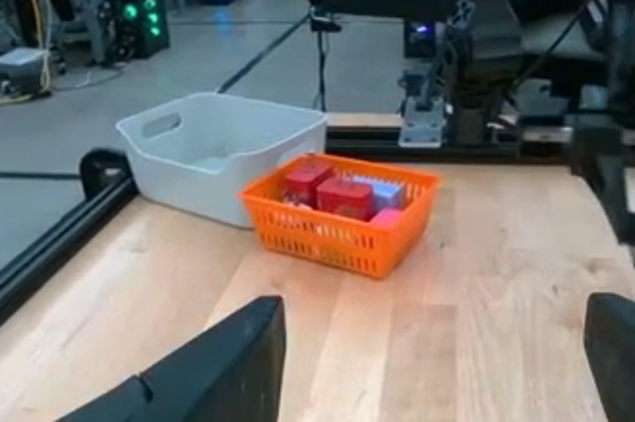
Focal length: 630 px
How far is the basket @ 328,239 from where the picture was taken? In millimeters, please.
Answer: It's roughly 524 millimeters from the lens.
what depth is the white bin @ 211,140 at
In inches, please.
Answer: About 29.9 inches.
